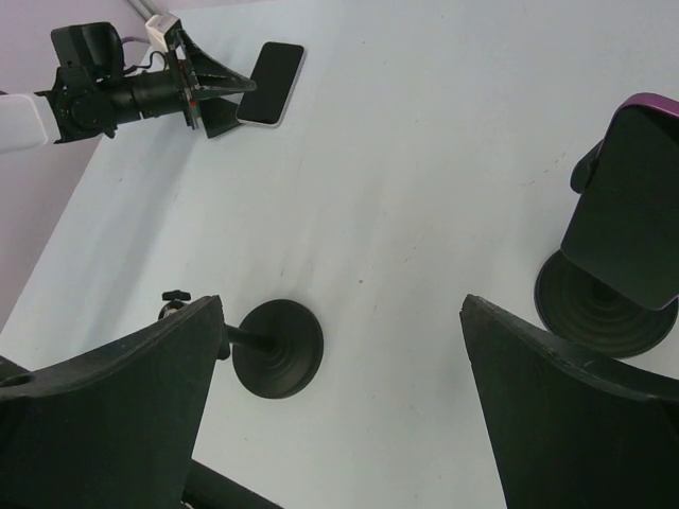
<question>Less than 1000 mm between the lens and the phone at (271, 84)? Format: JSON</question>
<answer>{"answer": true}</answer>
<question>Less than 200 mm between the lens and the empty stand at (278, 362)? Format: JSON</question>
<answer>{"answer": false}</answer>
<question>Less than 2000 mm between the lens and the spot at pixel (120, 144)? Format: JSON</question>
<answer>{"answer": true}</answer>
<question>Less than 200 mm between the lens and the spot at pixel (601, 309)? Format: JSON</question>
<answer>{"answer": false}</answer>
